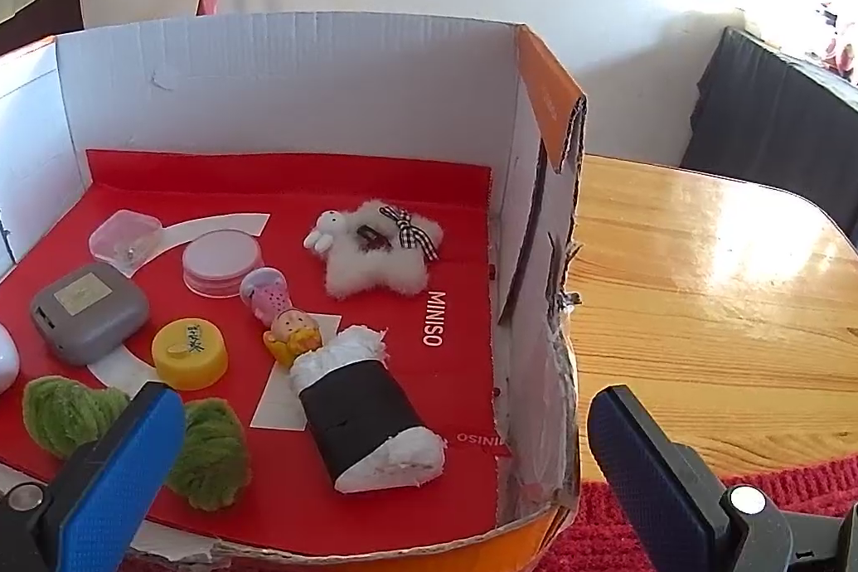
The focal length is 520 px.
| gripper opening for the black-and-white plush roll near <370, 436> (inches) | 1.2 |
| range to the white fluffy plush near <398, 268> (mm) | 223 |
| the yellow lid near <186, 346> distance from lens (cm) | 18.5 |
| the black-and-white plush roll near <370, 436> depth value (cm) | 14.5 |
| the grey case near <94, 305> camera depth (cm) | 19.4 |
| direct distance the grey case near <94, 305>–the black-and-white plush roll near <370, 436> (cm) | 13.0 |
